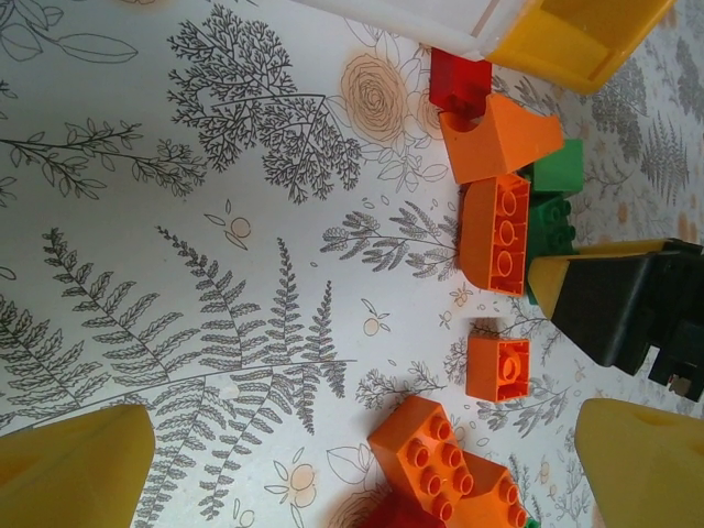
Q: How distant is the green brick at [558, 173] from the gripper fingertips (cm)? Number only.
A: 21.5
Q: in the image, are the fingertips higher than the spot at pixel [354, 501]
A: yes
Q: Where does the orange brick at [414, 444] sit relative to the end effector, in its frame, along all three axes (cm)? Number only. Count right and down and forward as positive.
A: 2.2, 7.4, 5.9
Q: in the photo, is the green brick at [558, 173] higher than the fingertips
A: yes
